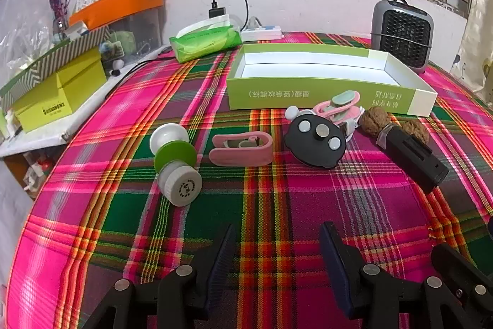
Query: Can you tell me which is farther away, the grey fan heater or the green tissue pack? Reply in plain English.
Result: The green tissue pack sits farther back.
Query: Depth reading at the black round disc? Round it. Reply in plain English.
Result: Roughly 16 cm.
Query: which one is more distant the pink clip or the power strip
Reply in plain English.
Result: The power strip is more distant.
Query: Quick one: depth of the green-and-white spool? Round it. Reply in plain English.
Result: I'd say 14 cm.
